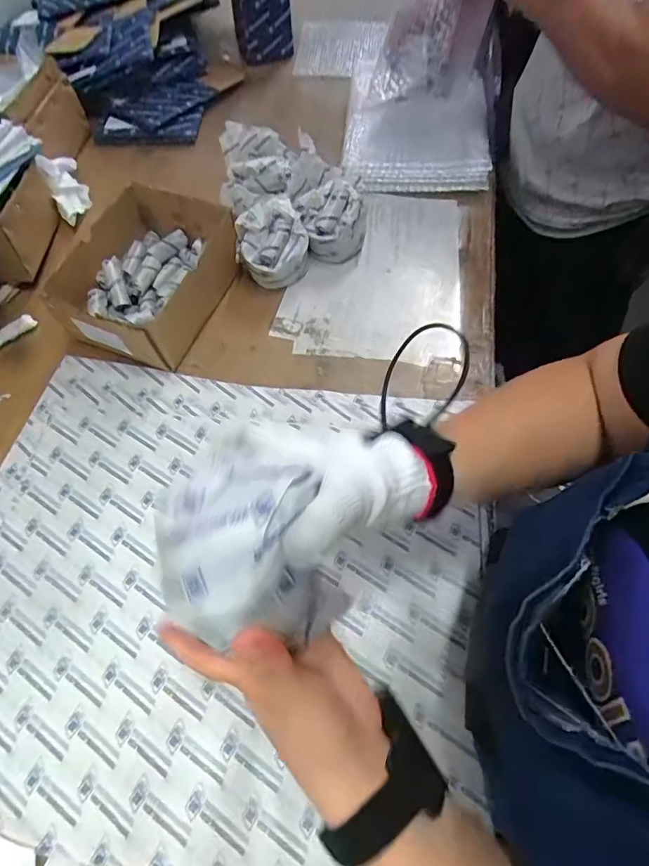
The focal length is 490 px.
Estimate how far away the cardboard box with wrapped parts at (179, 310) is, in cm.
61.2
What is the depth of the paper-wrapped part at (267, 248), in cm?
62.9
